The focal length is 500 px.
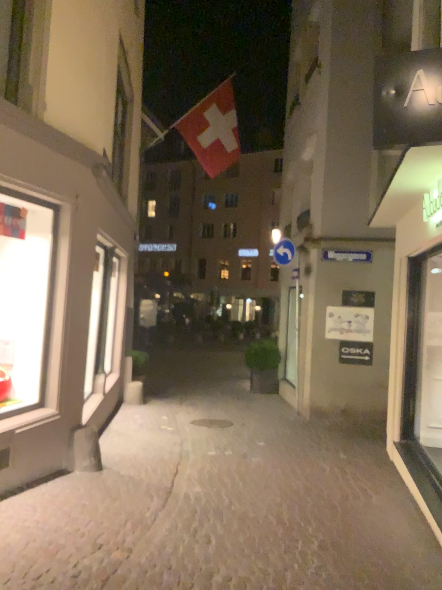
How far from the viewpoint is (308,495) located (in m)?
4.73

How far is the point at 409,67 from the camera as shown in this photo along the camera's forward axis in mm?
1924

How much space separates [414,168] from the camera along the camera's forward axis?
3.78m

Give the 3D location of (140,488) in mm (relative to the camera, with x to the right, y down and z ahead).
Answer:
(-766, 1921, 4781)

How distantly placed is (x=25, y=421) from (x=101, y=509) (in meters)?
1.04

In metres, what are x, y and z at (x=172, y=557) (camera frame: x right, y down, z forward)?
(-0.33, 1.86, 3.45)

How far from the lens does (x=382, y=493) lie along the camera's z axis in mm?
4828

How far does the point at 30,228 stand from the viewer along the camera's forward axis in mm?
4617

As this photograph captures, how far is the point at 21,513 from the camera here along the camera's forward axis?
3.92m

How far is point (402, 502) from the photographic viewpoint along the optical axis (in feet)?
15.1

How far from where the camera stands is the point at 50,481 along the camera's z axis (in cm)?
469

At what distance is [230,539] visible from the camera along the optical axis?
3760 millimetres

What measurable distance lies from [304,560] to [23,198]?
366cm

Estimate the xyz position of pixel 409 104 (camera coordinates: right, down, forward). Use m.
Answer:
(0.73, -0.71, 1.91)
